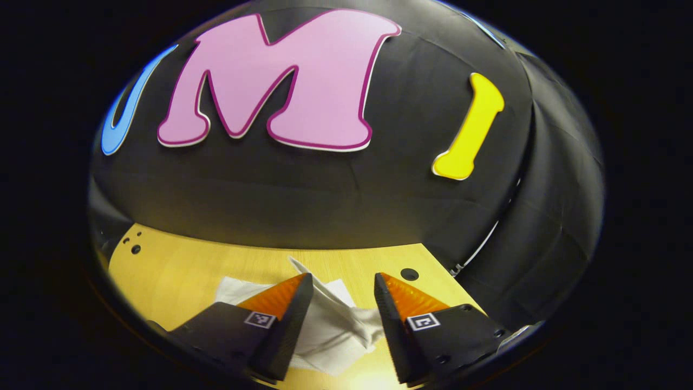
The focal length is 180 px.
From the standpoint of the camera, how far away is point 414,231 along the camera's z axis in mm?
454

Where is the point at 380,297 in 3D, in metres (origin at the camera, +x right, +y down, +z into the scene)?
(0.024, 0.079, 0.102)

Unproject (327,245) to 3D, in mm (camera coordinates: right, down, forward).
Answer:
(-50, 139, 440)

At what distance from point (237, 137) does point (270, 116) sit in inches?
2.44

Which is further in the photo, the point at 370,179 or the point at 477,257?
the point at 477,257

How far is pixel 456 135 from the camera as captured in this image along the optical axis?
0.27 meters

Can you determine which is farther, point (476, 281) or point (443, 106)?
point (476, 281)

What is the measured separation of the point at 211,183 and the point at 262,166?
4.43 inches

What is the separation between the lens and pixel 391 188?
1.068 feet

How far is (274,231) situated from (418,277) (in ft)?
1.35

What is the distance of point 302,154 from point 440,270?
1.730 feet

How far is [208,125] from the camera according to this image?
0.17 meters

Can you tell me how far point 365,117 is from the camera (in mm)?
227

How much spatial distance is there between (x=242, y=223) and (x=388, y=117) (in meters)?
0.37

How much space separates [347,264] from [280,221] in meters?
0.22

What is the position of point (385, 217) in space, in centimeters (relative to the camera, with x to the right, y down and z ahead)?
(9.0, 4.7, 38.3)

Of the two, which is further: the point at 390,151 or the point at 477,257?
the point at 477,257

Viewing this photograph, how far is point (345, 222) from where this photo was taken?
378mm

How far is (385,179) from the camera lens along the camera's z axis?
310 mm

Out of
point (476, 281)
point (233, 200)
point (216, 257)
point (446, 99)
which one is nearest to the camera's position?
point (446, 99)

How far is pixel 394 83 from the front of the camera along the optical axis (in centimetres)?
19.6

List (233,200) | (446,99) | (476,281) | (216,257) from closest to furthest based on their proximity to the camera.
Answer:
(446,99) → (233,200) → (216,257) → (476,281)

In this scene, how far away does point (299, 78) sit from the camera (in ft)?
0.55
